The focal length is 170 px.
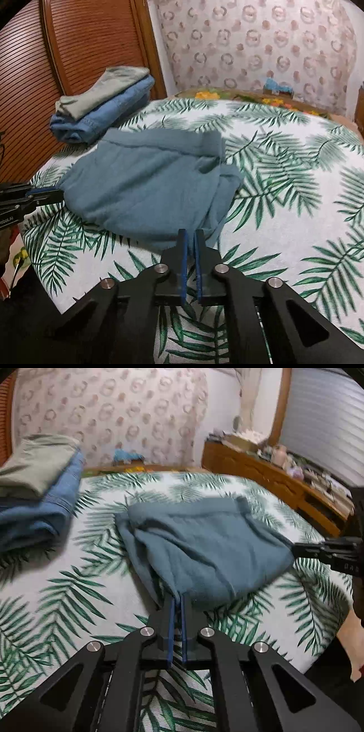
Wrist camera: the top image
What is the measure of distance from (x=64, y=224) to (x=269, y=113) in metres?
0.380

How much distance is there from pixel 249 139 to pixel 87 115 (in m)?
0.299

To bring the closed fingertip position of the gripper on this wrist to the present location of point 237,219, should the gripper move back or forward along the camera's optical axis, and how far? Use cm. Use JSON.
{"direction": "forward", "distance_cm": 2.5}

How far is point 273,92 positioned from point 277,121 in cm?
161.2

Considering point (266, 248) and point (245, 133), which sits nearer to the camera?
point (266, 248)

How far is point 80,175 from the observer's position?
189 mm

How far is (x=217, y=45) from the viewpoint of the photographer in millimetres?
1502

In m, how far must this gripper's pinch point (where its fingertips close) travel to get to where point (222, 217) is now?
0.039

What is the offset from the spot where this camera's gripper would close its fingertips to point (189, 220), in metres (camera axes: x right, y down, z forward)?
(-0.001, -0.013, 0.011)

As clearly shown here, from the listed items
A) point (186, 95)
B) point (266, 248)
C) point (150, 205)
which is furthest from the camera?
point (186, 95)

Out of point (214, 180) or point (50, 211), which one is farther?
point (50, 211)

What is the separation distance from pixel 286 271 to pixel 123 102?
394 millimetres

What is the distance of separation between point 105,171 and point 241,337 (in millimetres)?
189

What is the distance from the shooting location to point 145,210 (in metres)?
0.148

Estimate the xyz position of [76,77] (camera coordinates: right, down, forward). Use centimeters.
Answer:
(-57.5, -57.0, 68.9)

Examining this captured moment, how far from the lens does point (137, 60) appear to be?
40.42 inches

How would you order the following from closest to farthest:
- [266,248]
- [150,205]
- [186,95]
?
[266,248]
[150,205]
[186,95]

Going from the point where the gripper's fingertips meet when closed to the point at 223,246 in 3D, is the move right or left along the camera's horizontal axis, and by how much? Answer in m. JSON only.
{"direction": "right", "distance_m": 0.027}

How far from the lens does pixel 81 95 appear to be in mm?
314

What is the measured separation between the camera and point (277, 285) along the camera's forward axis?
0.186 feet

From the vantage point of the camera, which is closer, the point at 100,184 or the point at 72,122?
the point at 100,184

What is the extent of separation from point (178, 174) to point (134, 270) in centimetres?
9.9

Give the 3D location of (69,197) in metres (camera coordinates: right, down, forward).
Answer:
(-0.132, 0.016, 0.174)

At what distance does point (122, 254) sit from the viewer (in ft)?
0.465

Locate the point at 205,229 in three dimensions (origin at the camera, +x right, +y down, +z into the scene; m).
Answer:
(0.019, 0.039, 0.139)

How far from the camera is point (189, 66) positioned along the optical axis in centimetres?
183.6

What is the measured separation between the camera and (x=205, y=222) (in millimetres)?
143
